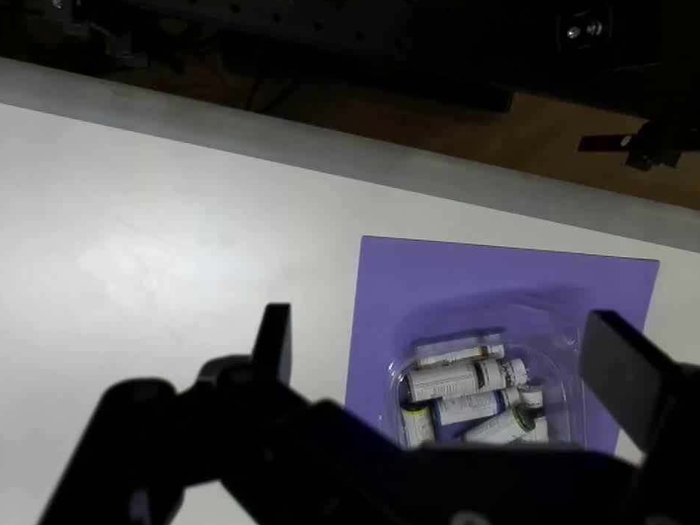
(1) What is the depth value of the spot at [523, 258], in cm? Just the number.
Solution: 47.0
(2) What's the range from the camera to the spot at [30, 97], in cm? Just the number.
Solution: 42.8
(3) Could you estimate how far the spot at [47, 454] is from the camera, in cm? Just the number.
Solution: 50.1
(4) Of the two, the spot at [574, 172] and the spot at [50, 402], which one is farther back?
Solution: spot at [574, 172]
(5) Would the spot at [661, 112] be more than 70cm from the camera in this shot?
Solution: Nope.
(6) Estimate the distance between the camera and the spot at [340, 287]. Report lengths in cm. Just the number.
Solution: 47.1
